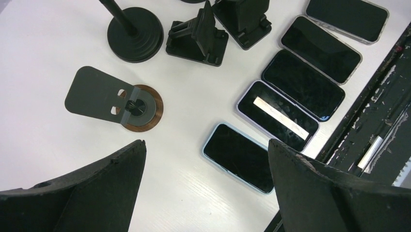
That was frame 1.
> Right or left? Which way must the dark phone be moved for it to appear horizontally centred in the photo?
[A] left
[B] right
[A] left
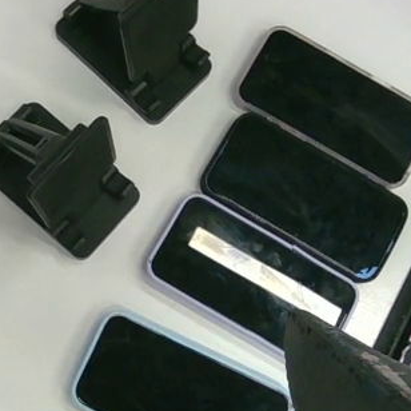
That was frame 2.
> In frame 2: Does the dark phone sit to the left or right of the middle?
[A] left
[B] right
[B] right
